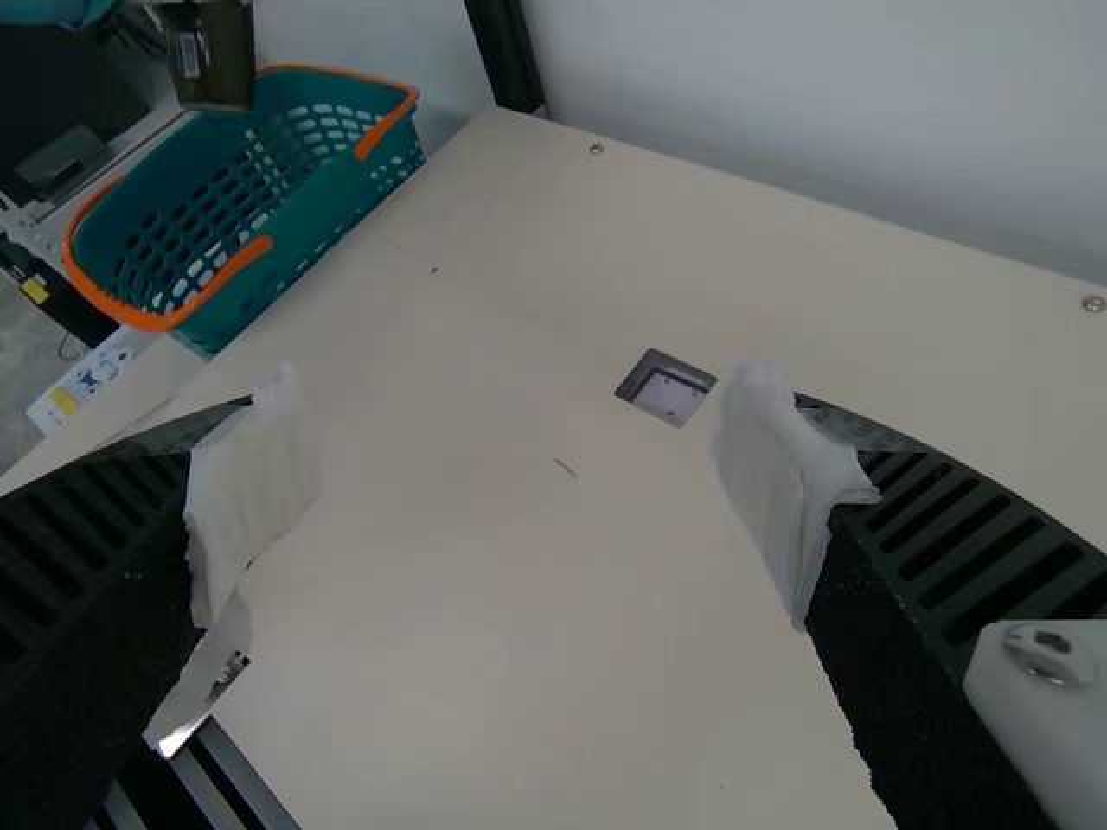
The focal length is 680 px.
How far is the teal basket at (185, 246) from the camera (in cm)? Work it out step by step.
Physical size ≈ 38.6 cm
Edges: (111, 315), (368, 78)
Apparent size = √((368 - 111)² + (315 - 78)²) = 350 px
Depth = focal length × physical size / apparent size = 680 × 38.6 / 350 = 75.0 cm
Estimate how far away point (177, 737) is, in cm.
46.1
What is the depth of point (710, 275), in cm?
56.5
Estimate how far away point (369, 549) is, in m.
0.506
